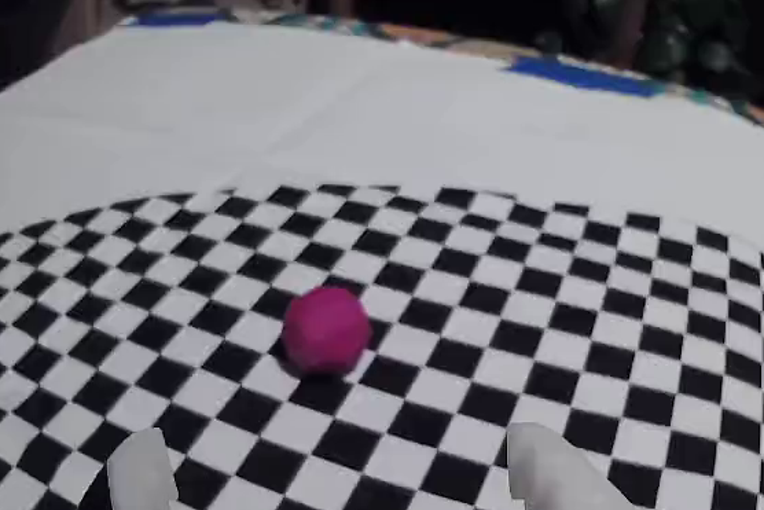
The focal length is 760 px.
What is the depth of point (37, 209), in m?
0.371
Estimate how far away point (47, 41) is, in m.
1.072
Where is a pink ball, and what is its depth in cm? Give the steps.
Location: (326, 329)
Edge pixels: (323, 286), (327, 376)
Size in pixels = √((327 - 323)² + (376 - 286)²) = 90 px
True size ≈ 3.4 cm
Distance = focal length · true size / size in pixels = 760 · 3.4 / 90 = 28.7 cm
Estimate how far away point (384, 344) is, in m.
0.308
